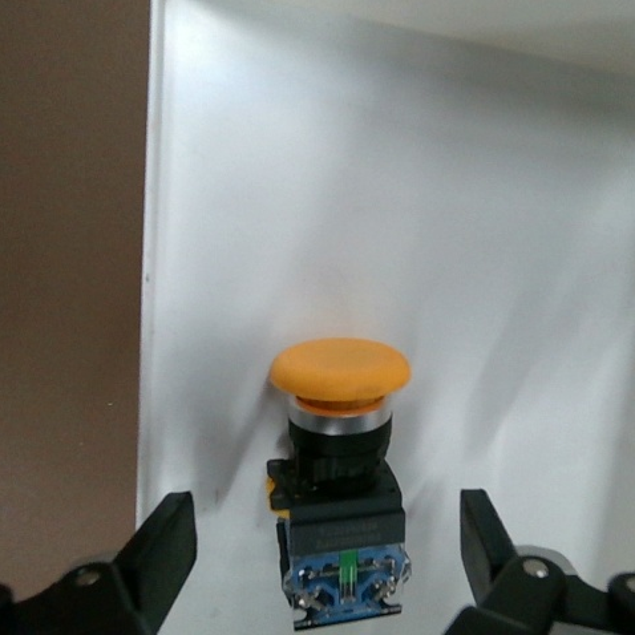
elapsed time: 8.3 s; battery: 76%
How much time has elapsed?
The elapsed time is 8.3 seconds.
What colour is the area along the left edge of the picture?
Brown
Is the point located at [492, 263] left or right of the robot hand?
Right.
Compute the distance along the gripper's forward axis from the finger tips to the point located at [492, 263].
Approx. 0.7 inches.
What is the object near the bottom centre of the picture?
A push-button switch
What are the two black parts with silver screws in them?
The gripper's fingers
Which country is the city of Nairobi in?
Kenya
